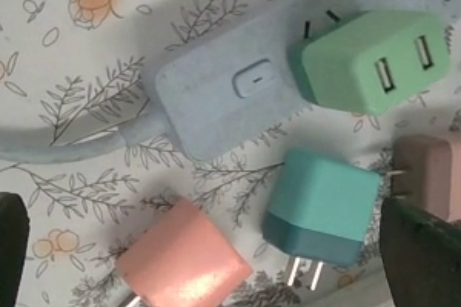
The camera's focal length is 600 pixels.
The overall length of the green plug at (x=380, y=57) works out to 5.6 centimetres.
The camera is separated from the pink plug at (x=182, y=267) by 24.4 centimetres.
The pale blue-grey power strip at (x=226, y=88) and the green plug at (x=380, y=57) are 6.1 centimetres apart.
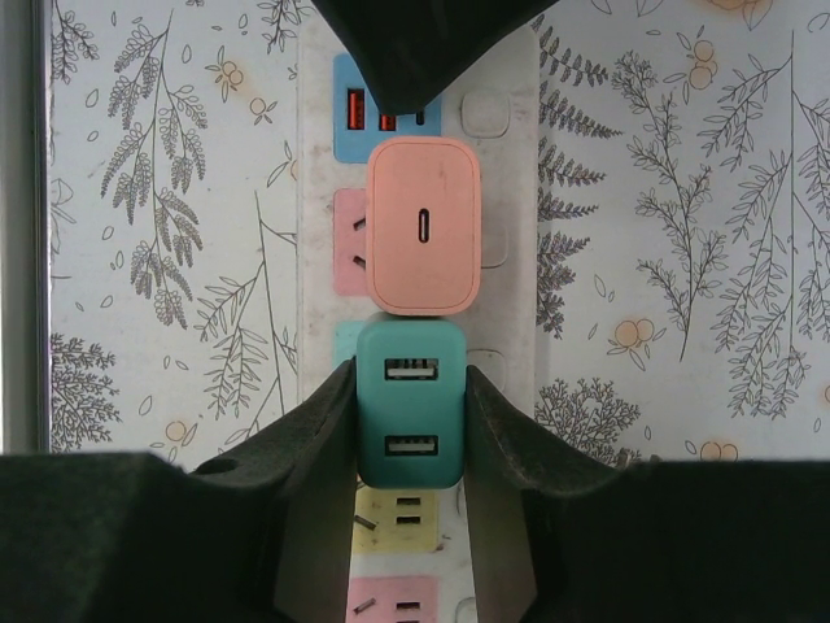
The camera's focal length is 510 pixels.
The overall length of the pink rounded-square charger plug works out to 4.2 centimetres.
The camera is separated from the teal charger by 12.1 centimetres.
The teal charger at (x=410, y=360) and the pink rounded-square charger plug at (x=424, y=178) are 4.3 centimetres apart.
